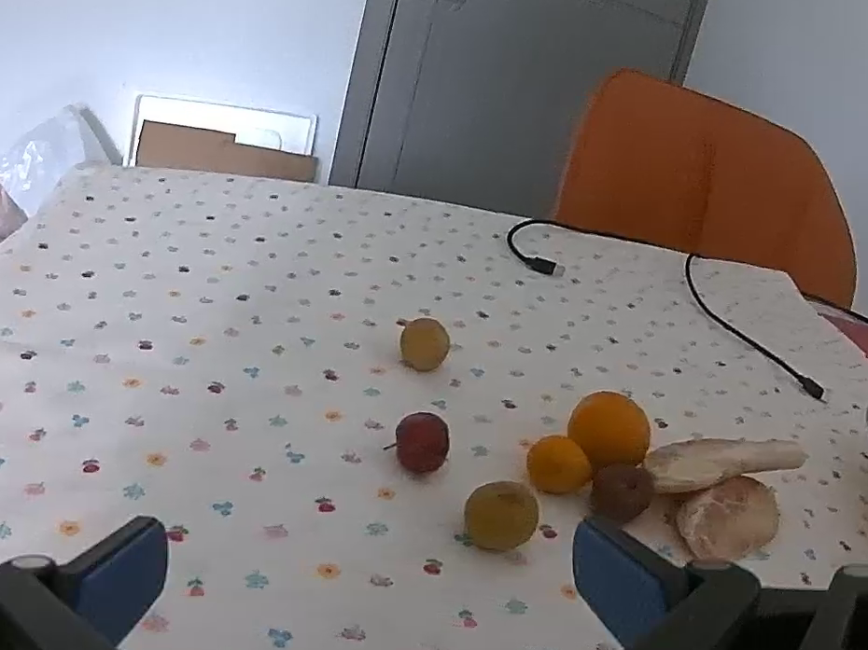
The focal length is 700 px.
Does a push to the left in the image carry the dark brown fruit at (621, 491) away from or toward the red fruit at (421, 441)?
toward
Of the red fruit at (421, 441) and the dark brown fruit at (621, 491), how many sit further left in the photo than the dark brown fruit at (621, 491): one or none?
one
